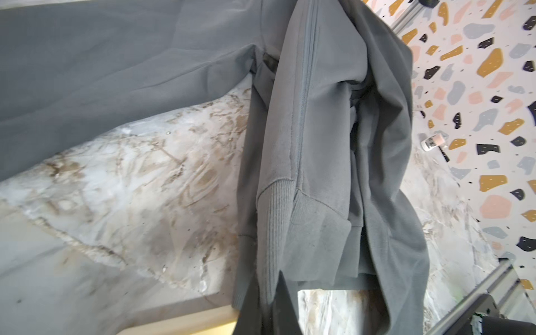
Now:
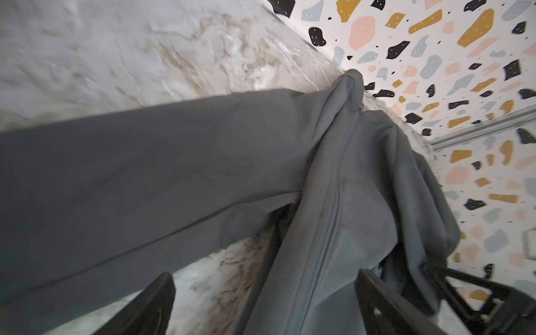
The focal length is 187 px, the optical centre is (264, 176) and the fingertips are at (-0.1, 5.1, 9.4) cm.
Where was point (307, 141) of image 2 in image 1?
[257, 10]
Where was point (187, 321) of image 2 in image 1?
[195, 151]
